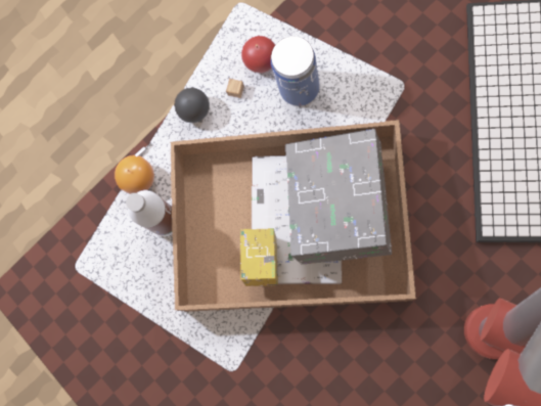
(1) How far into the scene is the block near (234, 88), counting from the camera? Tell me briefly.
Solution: Roughly 130 centimeters from the viewpoint.
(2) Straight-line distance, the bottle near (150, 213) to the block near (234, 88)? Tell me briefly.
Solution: Around 31 centimeters.
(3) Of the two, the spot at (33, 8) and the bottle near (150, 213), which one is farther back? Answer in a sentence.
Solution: It would be the spot at (33, 8).
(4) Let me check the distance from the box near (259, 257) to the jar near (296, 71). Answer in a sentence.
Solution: That's roughly 31 centimeters.
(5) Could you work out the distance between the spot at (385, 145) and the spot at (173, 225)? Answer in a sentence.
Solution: They're about 40 centimeters apart.
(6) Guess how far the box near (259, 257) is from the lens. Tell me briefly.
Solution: 116 centimeters or so.
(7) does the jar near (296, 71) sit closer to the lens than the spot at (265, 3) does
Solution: Yes
